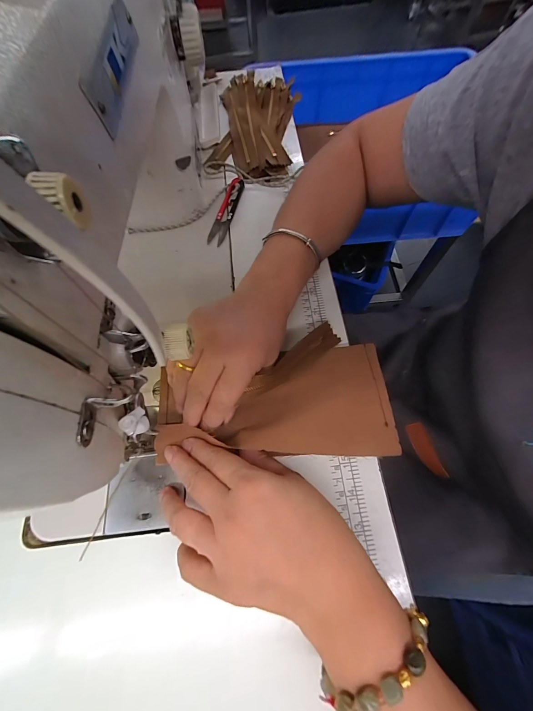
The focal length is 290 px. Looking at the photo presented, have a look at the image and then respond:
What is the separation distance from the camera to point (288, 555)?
0.579 feet

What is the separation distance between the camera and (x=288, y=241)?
27.6cm

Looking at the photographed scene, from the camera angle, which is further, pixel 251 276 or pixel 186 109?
pixel 186 109

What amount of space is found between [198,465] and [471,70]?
36.9 centimetres

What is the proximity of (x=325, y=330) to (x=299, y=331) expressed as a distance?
2.7 centimetres

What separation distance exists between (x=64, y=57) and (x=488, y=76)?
0.895 feet

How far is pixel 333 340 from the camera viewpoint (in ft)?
0.962

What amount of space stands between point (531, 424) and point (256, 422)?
0.207 metres

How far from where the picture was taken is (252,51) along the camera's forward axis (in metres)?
1.890

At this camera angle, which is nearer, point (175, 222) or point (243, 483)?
point (243, 483)

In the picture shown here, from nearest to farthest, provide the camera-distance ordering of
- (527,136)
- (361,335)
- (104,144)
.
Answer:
(104,144) → (527,136) → (361,335)

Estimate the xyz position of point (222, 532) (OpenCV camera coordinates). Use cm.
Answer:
(-2.7, 11.1, 18.1)

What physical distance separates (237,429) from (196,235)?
25.0 centimetres

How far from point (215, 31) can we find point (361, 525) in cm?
288.4

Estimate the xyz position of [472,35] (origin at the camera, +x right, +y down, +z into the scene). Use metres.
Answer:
(1.188, -1.843, 1.661)

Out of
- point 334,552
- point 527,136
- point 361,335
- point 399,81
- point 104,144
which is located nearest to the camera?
point 104,144

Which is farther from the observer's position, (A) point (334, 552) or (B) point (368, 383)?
(B) point (368, 383)

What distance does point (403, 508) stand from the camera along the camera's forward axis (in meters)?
0.314

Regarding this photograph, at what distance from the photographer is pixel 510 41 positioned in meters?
0.200

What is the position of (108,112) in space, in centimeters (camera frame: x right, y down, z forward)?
(-7.9, -12.1, 14.4)

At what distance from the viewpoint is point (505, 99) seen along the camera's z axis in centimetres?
20.5

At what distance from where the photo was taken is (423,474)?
34.1 centimetres

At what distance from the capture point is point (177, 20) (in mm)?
271
